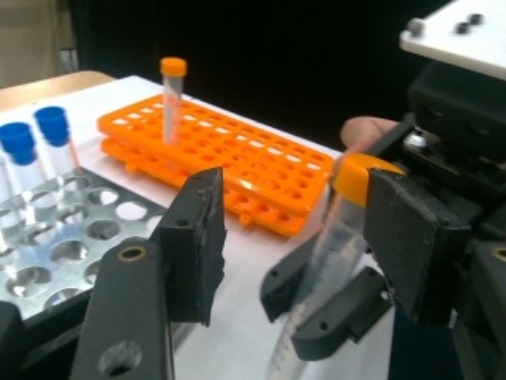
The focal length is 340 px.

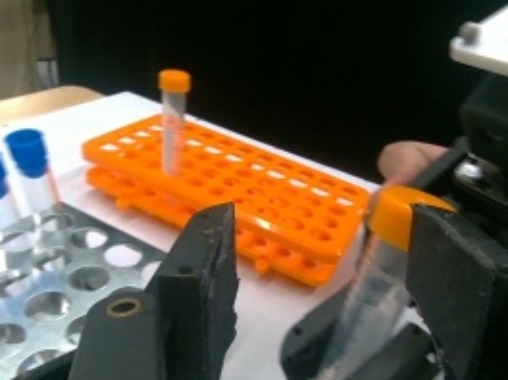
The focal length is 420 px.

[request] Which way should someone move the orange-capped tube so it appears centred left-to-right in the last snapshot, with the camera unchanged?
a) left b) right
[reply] b
